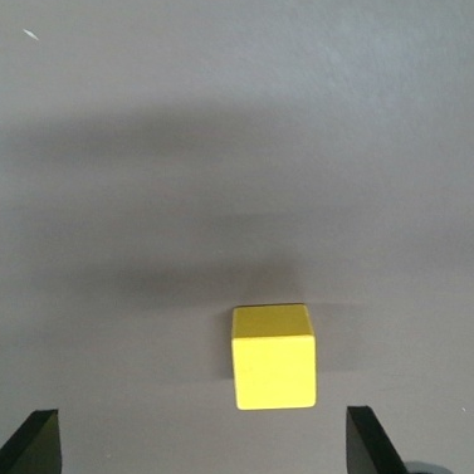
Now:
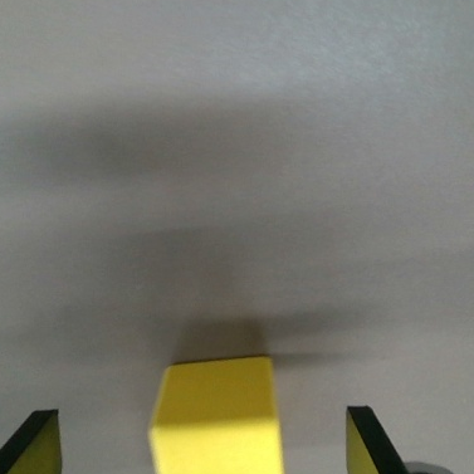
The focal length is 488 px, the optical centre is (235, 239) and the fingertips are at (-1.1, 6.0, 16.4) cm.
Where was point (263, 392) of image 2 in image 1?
[304, 323]
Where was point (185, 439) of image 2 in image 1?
[253, 346]
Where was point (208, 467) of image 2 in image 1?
[266, 366]
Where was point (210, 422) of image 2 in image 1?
[269, 337]
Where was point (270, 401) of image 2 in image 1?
[310, 327]
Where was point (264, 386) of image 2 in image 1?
[304, 320]
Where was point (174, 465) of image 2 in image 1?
[243, 365]
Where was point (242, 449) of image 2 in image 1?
[289, 355]
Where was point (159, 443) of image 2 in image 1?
[235, 348]
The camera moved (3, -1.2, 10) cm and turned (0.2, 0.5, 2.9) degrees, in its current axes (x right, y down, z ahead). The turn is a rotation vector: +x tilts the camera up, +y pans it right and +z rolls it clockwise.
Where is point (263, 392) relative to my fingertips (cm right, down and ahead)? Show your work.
Same point in image 1: (304, 323)
Lens distortion: small
With the camera's turn undone = (304, 323) rotated by (-0.2, -0.5, -2.9) degrees = (304, 321)
Disparity in y = 321 - 392 = -71 px
Pixels from centre = 321 - 239 = 82 px
Depth = (focal length · move down - pixels from centre · move ahead) / disparity = (488 · (-1.2) - 82 · 10) / (-71) = (-585.6 - 820) / (-71) = -1405.6 / (-71) = 19.8 cm
Right of the camera = (x - centre x) · depth / focal length = (263 - 235) · 19.8 / 488 = 1.1 cm
Down from the camera = (y - centre y) · depth / focal length = (392 - 239) · 19.8 / 488 = 6.2 cm
Offset = (right, down, depth) - fingertips = (1.1, 6.2, 19.8) - (-1.1, 6.0, 16.4) = (2.2, 0.2, 3.4) cm
Between the fingers? no
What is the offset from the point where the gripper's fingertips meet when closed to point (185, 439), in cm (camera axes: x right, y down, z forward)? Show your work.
Same point in image 1: (253, 346)
Lens distortion: small
With the camera's turn undone = (253, 346) rotated by (-0.2, -0.5, -2.9) degrees = (254, 347)
Disparity in y = 347 - 439 = -92 px
Pixels from centre = 347 - 239 = 108 px
Depth = (focal length · move down - pixels from centre · move ahead) / disparity = (488 · (-1.2) - 108 · 10) / (-92) = (-585.6 - 1080) / (-92) = -1665.6 / (-92) = 18.1 cm
Right of the camera = (x - centre x) · depth / focal length = (185 - 235) · 18.1 / 488 = -1.9 cm
Down from the camera = (y - centre y) · depth / focal length = (439 - 239) · 18.1 / 488 = 7.4 cm
Offset = (right, down, depth) - fingertips = (-1.9, 7.4, 18.1) - (-1.1, 6.0, 16.4) = (-0.8, 1.4, 1.7) cm
Between the fingers? no
